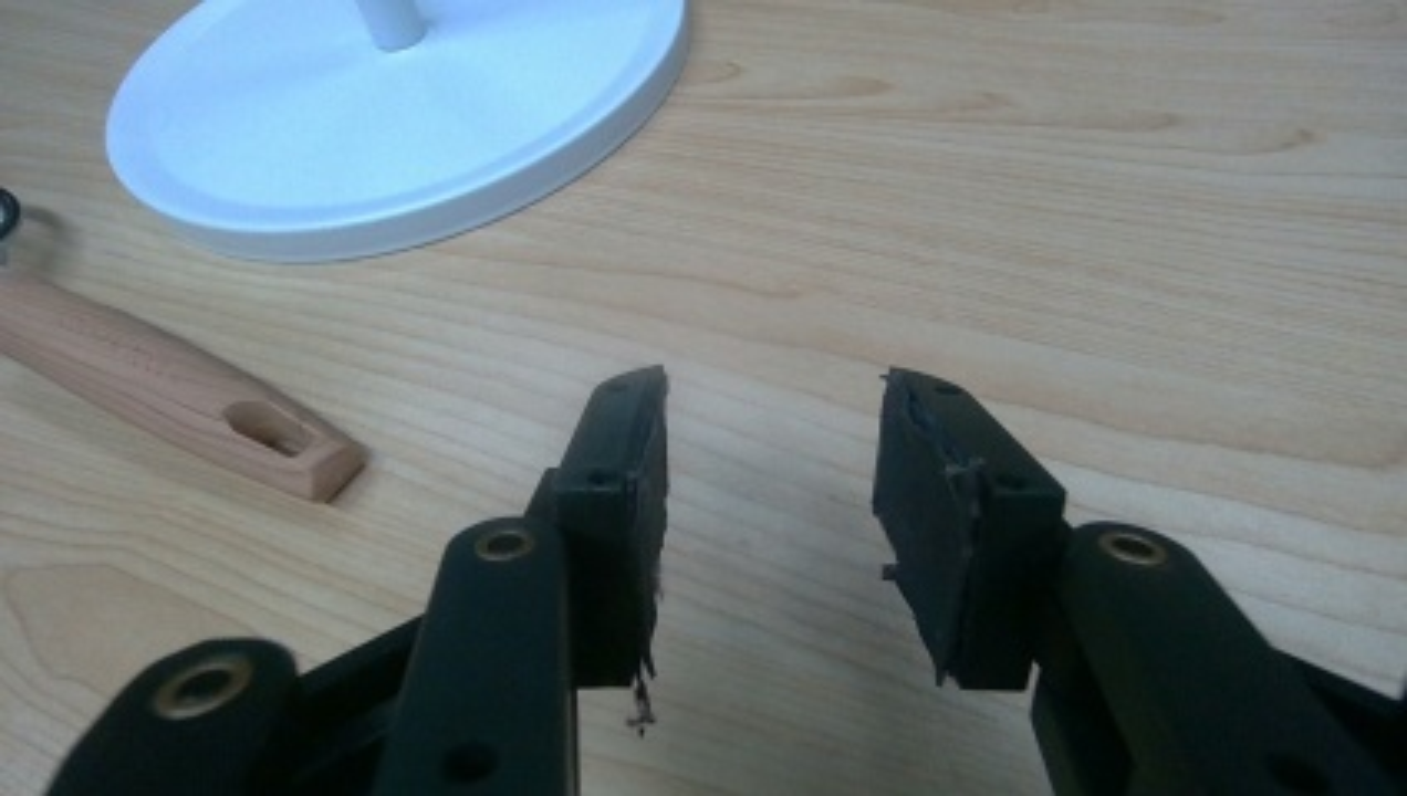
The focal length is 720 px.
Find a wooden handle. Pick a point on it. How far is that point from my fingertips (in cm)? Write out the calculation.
Where the fingertips would meet: at (759, 439), depth ≈ 11.2 cm
Wooden handle: at (137, 373), depth ≈ 17.1 cm
Forward = object depth - fingertip depth = 17.1 - 11.2 = 5.9 cm
Right of the fingertips ≈ -14.4 cm
Down from the fingertips ≈ -1.2 cm
Distance = √(forward² + right² + down²) = √(5.9² + (-14.4)² + (-1.2)²) = 15.6 cm
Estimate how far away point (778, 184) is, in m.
0.212
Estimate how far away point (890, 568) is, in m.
0.139
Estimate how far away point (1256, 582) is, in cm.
13.5
